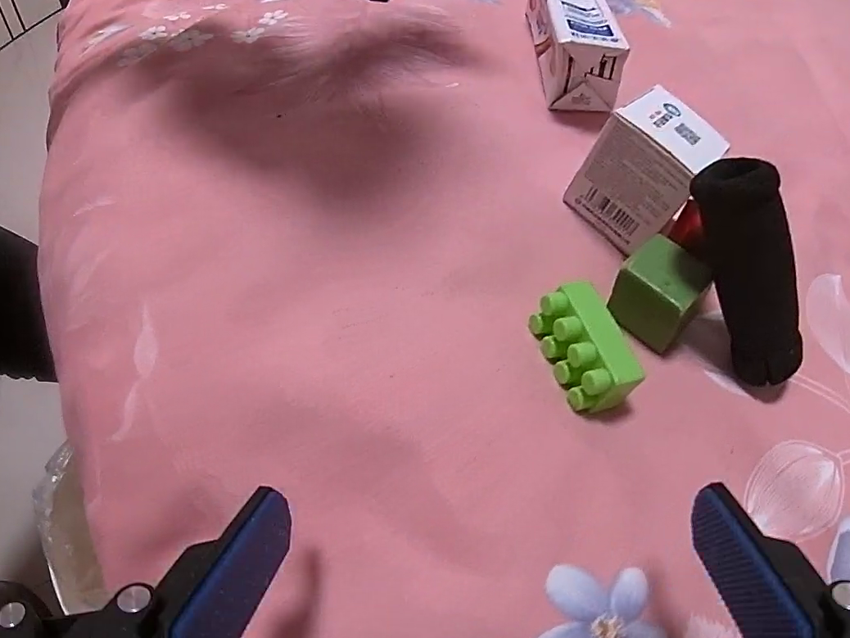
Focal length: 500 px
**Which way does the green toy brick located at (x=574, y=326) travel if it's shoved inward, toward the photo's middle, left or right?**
Left

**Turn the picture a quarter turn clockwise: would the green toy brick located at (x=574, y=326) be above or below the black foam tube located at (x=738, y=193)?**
Above

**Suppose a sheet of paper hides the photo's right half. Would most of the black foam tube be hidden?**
Yes

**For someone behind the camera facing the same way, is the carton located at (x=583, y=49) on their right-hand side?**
Yes

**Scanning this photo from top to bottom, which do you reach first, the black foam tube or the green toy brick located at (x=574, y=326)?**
The black foam tube

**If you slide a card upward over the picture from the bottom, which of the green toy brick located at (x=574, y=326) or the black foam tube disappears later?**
The black foam tube

